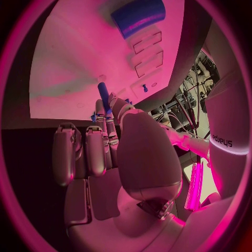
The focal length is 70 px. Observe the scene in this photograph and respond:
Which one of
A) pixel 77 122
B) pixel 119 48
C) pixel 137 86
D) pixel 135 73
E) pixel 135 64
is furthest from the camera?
pixel 77 122

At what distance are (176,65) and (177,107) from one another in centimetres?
141.1

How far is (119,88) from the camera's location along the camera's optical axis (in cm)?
20.1

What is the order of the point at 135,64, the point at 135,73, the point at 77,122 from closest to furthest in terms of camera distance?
the point at 135,64 < the point at 135,73 < the point at 77,122

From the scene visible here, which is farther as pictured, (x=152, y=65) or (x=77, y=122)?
(x=77, y=122)

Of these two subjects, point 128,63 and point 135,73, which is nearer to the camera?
point 128,63

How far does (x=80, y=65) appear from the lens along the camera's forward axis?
0.301 feet

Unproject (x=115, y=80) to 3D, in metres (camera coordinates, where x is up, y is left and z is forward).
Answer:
(0.093, 0.022, 0.165)

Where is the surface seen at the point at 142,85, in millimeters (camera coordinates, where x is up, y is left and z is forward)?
(111, -62, 226)

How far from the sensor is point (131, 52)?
4.35 inches

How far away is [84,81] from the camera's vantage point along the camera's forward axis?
125mm

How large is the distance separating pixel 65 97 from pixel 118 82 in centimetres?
14.0

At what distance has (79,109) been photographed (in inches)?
8.15

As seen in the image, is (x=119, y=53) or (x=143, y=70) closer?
(x=119, y=53)

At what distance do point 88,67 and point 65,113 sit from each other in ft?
0.531

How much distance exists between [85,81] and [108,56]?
0.066 metres

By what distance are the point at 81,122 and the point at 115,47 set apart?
305 millimetres

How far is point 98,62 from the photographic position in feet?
0.344

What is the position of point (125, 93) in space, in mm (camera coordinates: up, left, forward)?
(89, -4, 236)

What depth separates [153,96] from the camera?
0.373 meters

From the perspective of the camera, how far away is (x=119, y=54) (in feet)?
0.353

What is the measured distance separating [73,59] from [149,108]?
56.9 centimetres

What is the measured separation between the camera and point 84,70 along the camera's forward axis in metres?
0.104
